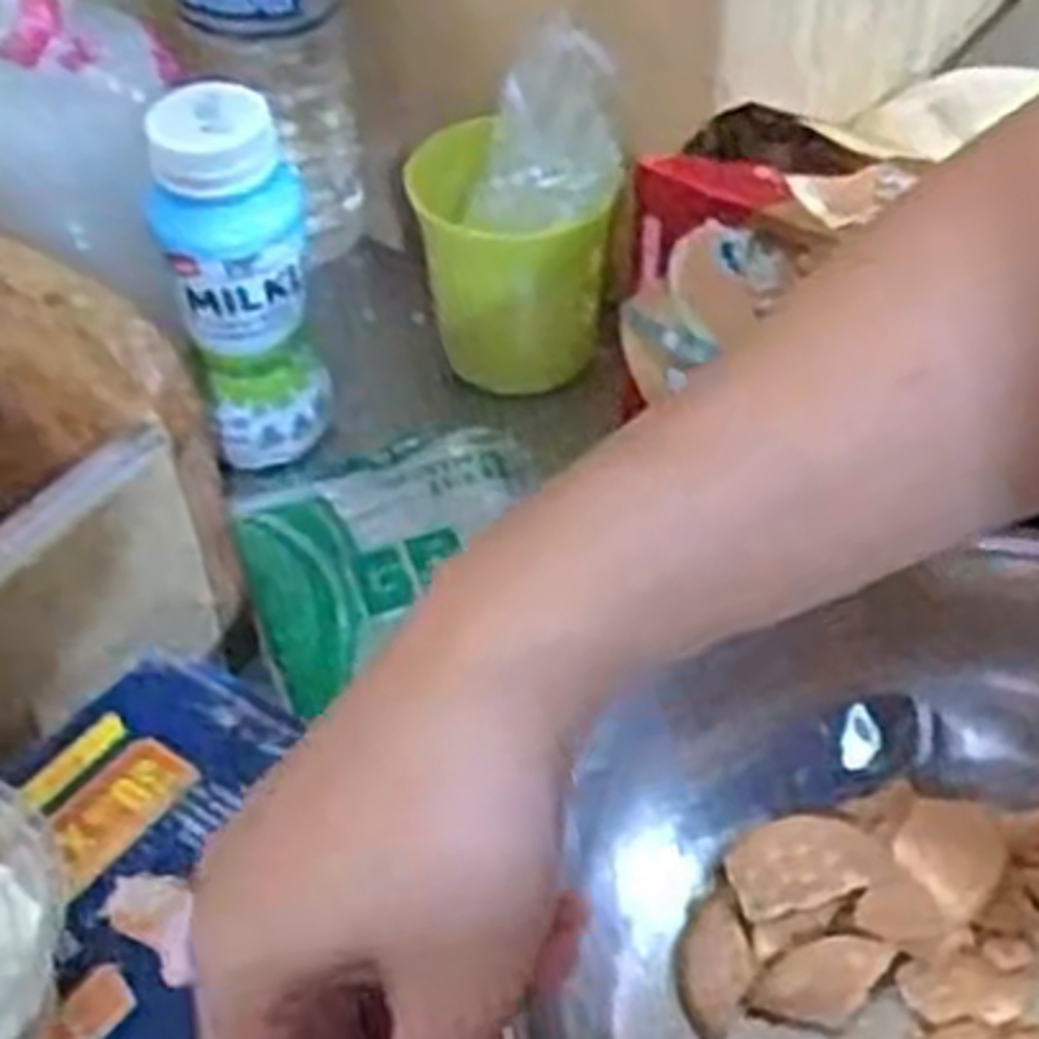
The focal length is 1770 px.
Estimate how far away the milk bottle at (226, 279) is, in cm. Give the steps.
Endpoints: (187, 84), (303, 461)
True size: about 13.8 cm
Apparent size = sqrt((303 - 187)^2 + (461 - 84)^2) = 394 px
Depth = focal length * true size / apparent size = 1770 * 13.8 / 394 = 62.0 cm
